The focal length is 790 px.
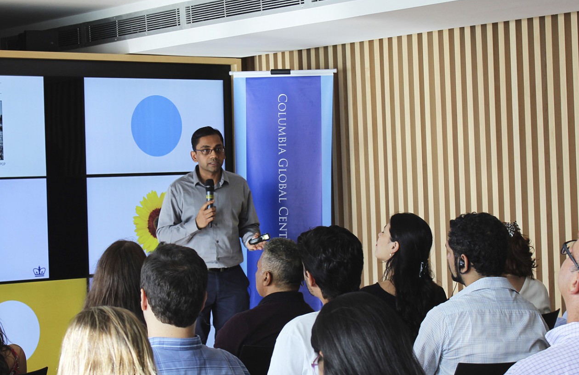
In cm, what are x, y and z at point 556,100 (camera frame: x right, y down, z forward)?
(175, -58, 530)

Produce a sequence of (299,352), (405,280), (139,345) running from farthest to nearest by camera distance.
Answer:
(405,280) → (299,352) → (139,345)

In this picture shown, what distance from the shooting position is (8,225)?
224 inches

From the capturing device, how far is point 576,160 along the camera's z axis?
5229 mm

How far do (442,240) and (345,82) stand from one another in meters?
1.53

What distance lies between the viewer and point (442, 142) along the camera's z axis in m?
5.91

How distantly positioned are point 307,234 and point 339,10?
240 cm

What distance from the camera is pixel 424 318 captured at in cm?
311

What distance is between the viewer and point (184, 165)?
644cm

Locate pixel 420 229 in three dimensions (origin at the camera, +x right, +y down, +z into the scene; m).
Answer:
(0.56, 0.18, 3.45)

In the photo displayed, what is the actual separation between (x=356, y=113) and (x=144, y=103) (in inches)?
67.9

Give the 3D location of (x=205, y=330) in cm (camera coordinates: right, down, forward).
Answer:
(-56, 94, 518)

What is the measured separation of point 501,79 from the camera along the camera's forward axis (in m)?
5.55

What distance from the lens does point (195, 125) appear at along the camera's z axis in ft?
21.2

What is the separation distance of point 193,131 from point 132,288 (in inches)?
131

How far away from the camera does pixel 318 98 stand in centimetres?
634

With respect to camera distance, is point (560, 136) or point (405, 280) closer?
point (405, 280)

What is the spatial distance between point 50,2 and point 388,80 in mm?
2738

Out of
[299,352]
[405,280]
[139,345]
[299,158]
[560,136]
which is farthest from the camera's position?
[299,158]

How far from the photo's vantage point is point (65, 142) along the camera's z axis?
5.94 m

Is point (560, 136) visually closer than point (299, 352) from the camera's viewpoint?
No

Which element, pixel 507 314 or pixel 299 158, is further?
pixel 299 158

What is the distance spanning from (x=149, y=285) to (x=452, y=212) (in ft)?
12.8
